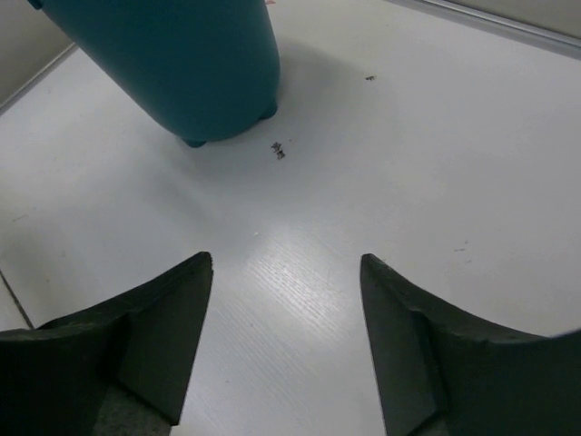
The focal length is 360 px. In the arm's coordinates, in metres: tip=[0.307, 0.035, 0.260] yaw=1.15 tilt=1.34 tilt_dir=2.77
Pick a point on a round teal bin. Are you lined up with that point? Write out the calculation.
Round teal bin: pixel (196, 63)
Spot straight below the gripper: (345, 339)
Offset right in the picture: about -0.128 m
Offset up in the picture: about 0.261 m
Picture right, in the arm's axes = (cos(yaw), sin(yaw)) = (cos(1.15), sin(1.15)) = (0.408, 0.913)
Picture up, in the arm's axes = (-sin(yaw), cos(yaw)) = (-0.913, 0.408)
Move = offset right * picture right + offset up * picture up = -0.128 * (0.408, 0.913) + 0.261 * (-0.913, 0.408) = (-0.291, -0.010) m
New position = tip + move = (0.307, 0.035) + (-0.291, -0.010) = (0.016, 0.025) m
Distance to move = sqrt((-0.291)^2 + (-0.010)^2) = 0.291 m
Lined up (within 0.02 m)? 0.291 >= 0.02, so no
